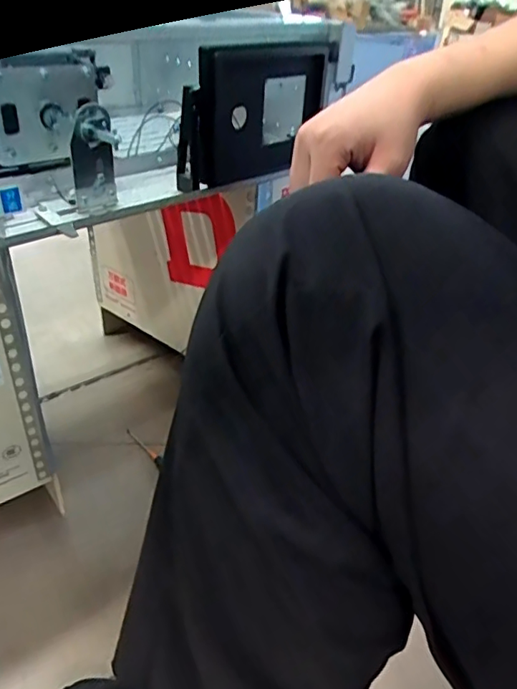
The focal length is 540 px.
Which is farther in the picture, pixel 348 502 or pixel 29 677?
pixel 29 677

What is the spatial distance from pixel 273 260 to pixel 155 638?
1.070 ft

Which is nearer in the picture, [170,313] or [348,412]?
[348,412]

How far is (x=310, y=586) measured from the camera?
9.38 inches

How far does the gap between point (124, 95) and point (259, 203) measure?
0.370m

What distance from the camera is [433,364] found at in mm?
195

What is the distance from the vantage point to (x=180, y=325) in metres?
0.949

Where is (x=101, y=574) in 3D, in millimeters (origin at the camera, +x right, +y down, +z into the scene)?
(-206, 301, 709)

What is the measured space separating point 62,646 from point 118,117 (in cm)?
73.9

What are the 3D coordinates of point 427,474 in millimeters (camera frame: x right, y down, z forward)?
(61, 47, 196)

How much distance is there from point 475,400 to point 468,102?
360 mm

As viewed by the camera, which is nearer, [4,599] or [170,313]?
[4,599]

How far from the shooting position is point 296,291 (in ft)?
0.690

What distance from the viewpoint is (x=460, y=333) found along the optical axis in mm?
197

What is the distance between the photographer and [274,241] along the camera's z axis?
0.223 metres

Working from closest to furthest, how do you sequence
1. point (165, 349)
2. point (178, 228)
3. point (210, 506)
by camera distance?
point (210, 506)
point (178, 228)
point (165, 349)

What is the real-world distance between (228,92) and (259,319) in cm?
42.5

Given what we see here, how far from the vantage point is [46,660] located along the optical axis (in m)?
0.629

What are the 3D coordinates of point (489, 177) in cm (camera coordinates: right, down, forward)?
(19.7, -14.3, 46.3)

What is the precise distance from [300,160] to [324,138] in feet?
0.126

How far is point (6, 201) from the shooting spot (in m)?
0.462

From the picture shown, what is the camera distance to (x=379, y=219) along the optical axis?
0.672 feet

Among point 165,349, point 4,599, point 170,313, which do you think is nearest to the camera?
point 4,599
